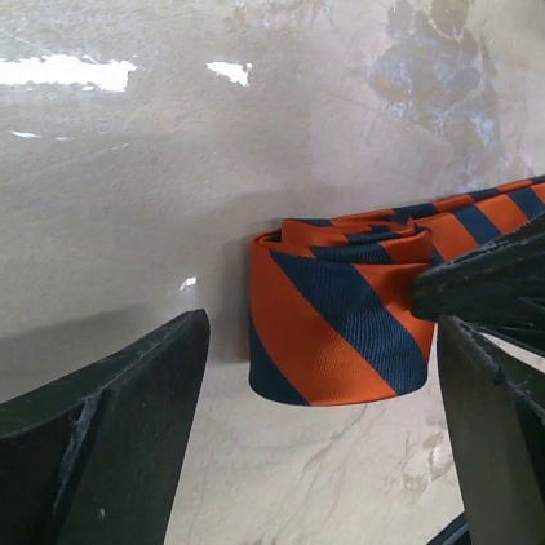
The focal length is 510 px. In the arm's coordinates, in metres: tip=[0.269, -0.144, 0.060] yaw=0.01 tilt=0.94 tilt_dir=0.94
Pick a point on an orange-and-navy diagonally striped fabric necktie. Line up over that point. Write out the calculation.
Orange-and-navy diagonally striped fabric necktie: pixel (337, 339)
Where the gripper would land: (275, 305)
Offset right in the image ≈ 0.014 m
Offset up in the image ≈ -0.011 m
Image right, in the arm's axes = (cos(yaw), sin(yaw)) = (cos(0.01), sin(0.01)) = (1.000, 0.010)
Image up, in the arm's axes = (-sin(yaw), cos(yaw)) = (-0.010, 1.000)
Move = offset right × image right + offset up × image up = 0.014 × (1.000, 0.010) + (-0.011) × (-0.010, 1.000) = (0.014, -0.011) m
Target = tip + move = (0.269, -0.144) + (0.014, -0.011) = (0.283, -0.155) m
Distance to move = √(0.014² + (-0.011)²) = 0.018 m
Lined up before moving (within 0.02 m)? 0.018 < 0.02, so yes
